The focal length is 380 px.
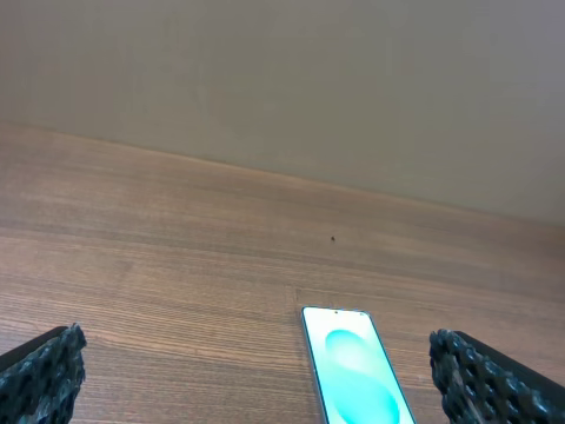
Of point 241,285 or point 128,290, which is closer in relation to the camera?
point 128,290

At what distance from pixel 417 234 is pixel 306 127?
0.23 m

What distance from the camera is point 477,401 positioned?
0.277 ft

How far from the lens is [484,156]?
2.101ft

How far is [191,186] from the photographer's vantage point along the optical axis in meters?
0.52

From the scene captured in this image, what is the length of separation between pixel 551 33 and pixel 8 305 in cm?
72.7

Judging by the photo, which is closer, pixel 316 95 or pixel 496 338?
pixel 496 338

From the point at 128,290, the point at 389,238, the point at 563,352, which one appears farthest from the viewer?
the point at 389,238

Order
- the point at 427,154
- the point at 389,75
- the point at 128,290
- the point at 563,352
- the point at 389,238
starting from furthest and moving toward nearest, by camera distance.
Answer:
the point at 427,154, the point at 389,75, the point at 389,238, the point at 563,352, the point at 128,290

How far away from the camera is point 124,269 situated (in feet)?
1.15

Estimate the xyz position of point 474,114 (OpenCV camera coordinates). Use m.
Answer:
(0.298, -0.151, 0.605)

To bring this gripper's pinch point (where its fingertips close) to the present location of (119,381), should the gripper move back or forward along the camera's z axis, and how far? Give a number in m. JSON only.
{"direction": "forward", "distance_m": 0.161}

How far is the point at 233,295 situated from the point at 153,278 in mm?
76

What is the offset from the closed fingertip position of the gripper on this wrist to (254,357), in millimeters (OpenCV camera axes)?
(-17, 82, 207)

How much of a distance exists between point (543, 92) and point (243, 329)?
580 millimetres

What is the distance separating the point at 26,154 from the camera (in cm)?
49.2

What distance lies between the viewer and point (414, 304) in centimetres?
41.3

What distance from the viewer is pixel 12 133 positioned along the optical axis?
0.53m

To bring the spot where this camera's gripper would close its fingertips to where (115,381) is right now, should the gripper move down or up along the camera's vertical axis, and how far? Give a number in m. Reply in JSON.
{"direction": "down", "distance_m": 0.083}

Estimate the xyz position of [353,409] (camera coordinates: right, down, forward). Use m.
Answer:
(0.051, 0.143, 0.277)

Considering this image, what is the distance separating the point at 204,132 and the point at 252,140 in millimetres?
76

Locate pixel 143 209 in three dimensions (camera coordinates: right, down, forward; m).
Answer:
(-0.166, -0.004, 0.446)

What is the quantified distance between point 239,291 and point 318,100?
0.34 metres

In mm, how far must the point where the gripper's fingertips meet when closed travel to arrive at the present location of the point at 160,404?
197

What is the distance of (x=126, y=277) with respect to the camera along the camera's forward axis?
13.52 inches

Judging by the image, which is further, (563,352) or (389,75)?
(389,75)

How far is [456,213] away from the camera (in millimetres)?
656
